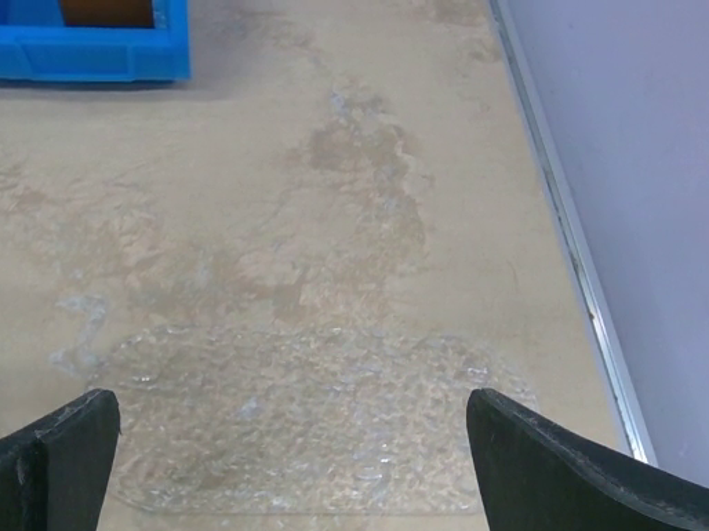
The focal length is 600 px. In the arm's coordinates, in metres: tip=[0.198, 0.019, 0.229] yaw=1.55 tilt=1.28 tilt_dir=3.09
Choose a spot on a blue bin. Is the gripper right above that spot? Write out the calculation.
Blue bin: at (4, 40)
Going straight down, the gripper lands at: (249, 508)
Offset right in the picture ≈ -0.172 m
Offset up in the picture ≈ 0.284 m
Picture right, in the arm's axes = (cos(yaw), sin(yaw)) = (cos(1.55), sin(1.55)) = (0.021, 1.000)
Picture up, in the arm's axes = (-sin(yaw), cos(yaw)) = (-1.000, 0.021)
Move = offset right × picture right + offset up × picture up = -0.172 × (0.021, 1.000) + 0.284 × (-1.000, 0.021) = (-0.288, -0.166) m
Goal = tip + move = (0.198, 0.019) + (-0.288, -0.166) = (-0.090, -0.147) m
Length of the move = √((-0.288)² + (-0.166)²) = 0.332 m
Lined up (within 0.02 m)? 0.332 ≥ 0.02, so no
